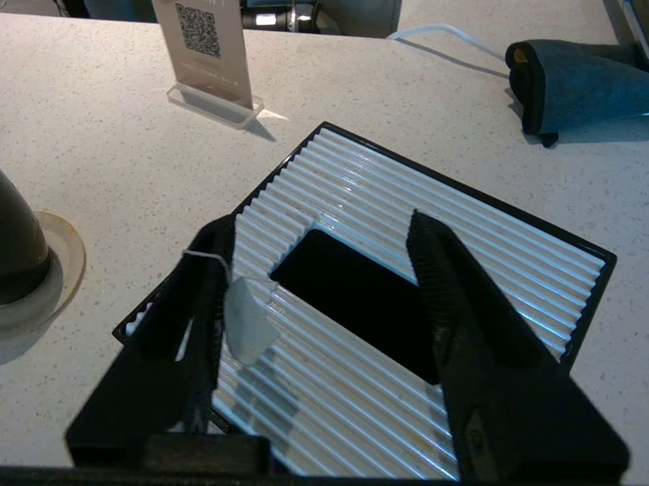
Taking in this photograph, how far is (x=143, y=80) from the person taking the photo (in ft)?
1.518

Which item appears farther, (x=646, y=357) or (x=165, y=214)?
(x=165, y=214)

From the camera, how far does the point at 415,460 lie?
13.0 cm

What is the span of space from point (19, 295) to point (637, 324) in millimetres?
448

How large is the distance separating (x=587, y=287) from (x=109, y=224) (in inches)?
13.45

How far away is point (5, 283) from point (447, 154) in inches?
14.57

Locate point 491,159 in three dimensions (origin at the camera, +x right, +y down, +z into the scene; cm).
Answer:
(14.6, -7.4, 39.6)

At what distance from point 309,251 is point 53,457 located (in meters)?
0.230

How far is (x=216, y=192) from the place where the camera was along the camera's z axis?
1.231 ft

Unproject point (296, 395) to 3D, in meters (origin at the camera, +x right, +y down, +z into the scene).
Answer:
(-0.009, 0.049, 0.140)

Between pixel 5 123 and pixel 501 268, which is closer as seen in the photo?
pixel 501 268

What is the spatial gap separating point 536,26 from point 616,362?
0.385 meters

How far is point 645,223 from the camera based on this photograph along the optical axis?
359 millimetres

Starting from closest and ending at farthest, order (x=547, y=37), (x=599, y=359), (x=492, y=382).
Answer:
(x=492, y=382), (x=599, y=359), (x=547, y=37)

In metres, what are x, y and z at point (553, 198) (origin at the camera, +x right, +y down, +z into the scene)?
(0.188, -0.037, 0.374)

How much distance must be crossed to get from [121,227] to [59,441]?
169 millimetres

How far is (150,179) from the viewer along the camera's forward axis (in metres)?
0.386

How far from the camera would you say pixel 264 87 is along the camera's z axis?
45.3 centimetres

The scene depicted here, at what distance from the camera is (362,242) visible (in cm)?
17.2

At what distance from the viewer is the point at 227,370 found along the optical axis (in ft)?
0.466

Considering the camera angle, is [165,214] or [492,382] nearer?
[492,382]

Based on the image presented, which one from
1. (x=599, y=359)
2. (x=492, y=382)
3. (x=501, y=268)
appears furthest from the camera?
(x=599, y=359)

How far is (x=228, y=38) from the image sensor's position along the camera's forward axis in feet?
1.211
